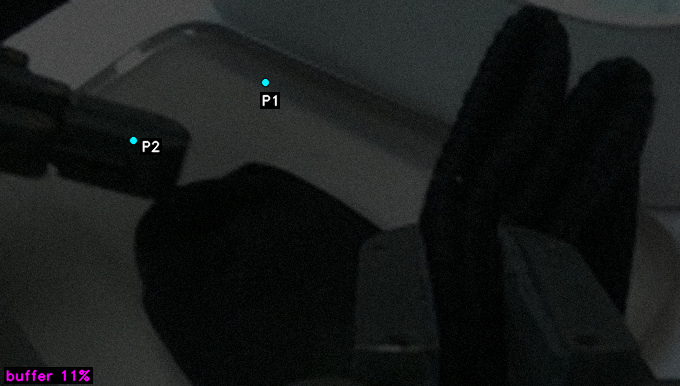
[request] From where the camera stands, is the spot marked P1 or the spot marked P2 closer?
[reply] The spot marked P2.
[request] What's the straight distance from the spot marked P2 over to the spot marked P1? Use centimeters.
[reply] Roughly 11.9 cm.
